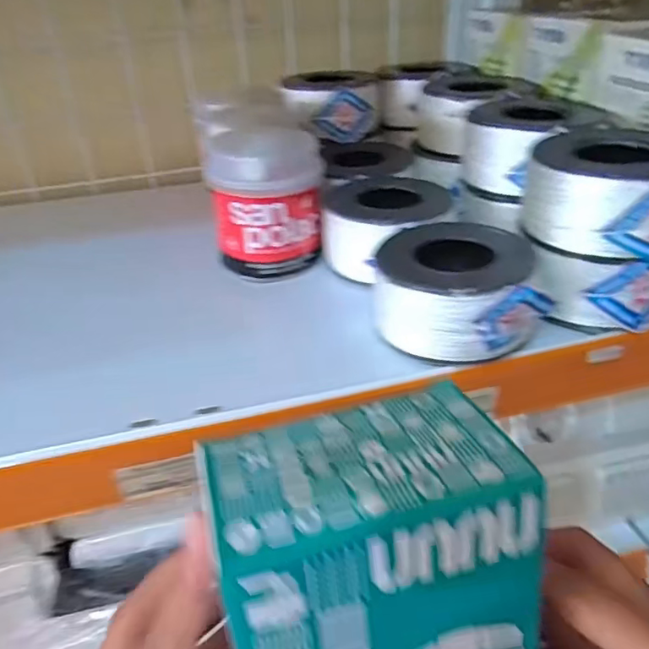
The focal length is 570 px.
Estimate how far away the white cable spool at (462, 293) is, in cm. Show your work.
Endpoints: (373, 303), (551, 303)
Physical span ≈ 9.3 cm
Span in the image = 551 - 373 = 178 px
Depth = focal length · physical span / span in the image = 570 · 9.3 / 178 = 29.8 cm
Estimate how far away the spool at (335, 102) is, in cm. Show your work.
Endpoints: (281, 94), (378, 94)
Physical span ≈ 8.3 cm
Span in the image = 378 - 281 = 97 px
Depth = focal length · physical span / span in the image = 570 · 8.3 / 97 = 48.8 cm
